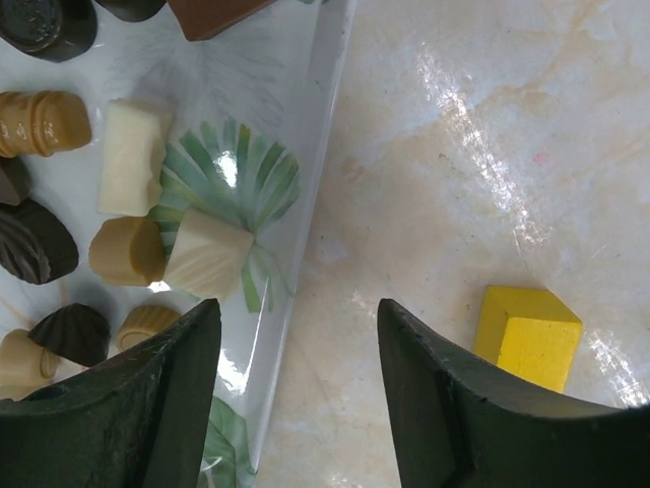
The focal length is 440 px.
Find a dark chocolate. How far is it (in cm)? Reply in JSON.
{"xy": [72, 332], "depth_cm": 16.2}
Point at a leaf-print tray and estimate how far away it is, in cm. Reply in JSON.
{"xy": [246, 83], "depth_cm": 14.5}
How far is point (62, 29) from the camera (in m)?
0.130
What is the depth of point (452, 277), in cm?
16.6
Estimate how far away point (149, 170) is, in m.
0.140
